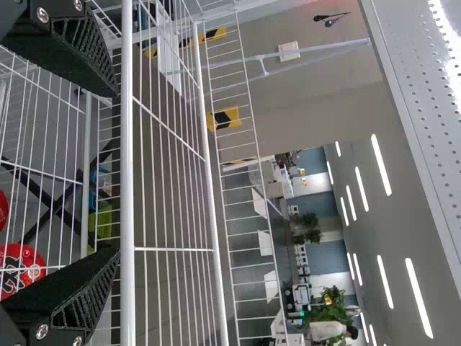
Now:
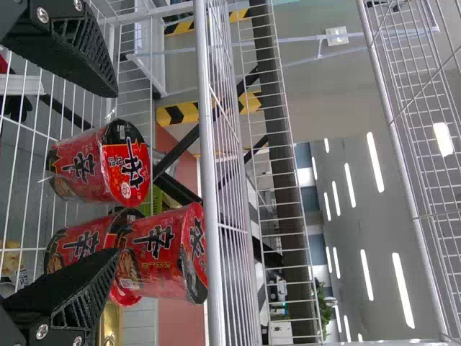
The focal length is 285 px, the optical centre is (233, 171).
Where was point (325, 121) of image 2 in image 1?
[335, 125]
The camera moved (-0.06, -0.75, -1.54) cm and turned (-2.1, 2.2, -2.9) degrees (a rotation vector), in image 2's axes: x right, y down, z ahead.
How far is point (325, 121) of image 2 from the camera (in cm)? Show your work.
Same point in image 1: (335, 125)
Lens distortion: small
With the camera's turn undone = (335, 125) rotated by (2.1, -2.2, 2.9) degrees = (326, 120)
Parallax in x = 326 − 325 = 1 px, too small to triangulate
Depth ≈ 198.5 cm
